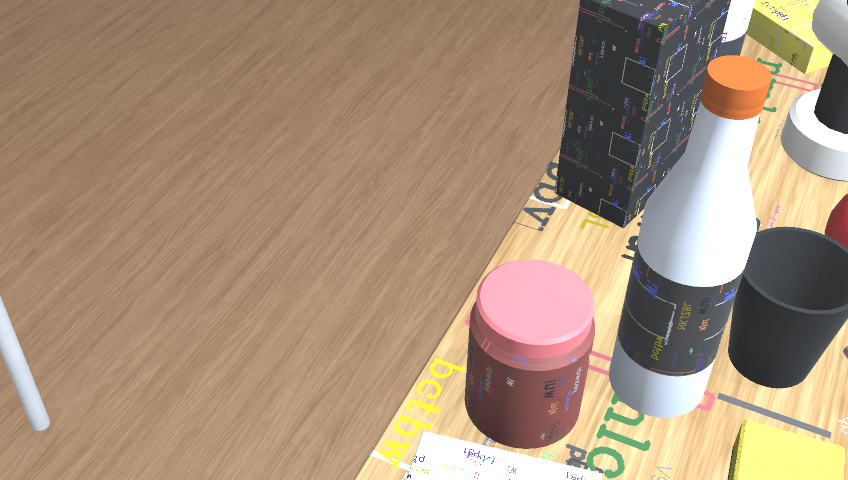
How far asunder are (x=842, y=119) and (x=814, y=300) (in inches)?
7.76

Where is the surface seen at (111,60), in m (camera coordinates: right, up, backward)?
(-0.729, 0.419, -2.332)

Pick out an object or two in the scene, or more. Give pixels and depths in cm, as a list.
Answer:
- jar [528,353]: 53.5 cm
- cup [776,327]: 58.8 cm

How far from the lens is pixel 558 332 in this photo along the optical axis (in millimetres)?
534

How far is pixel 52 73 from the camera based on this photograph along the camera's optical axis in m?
2.289

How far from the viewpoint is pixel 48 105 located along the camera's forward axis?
219.8 cm

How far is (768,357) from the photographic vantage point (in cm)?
61.0

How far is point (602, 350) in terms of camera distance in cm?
65.3

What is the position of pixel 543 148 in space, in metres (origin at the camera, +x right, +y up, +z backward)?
(0.252, 0.193, -2.109)

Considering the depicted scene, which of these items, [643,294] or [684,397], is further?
[684,397]

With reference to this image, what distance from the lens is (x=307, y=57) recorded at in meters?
2.352

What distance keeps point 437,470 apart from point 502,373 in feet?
0.214

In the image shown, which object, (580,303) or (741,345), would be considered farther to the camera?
(741,345)

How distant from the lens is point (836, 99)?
76.0 centimetres

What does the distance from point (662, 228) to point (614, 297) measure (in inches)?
6.60

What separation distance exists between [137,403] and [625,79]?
1.173 meters

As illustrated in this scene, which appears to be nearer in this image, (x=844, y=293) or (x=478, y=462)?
(x=478, y=462)

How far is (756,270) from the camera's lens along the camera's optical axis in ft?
2.079
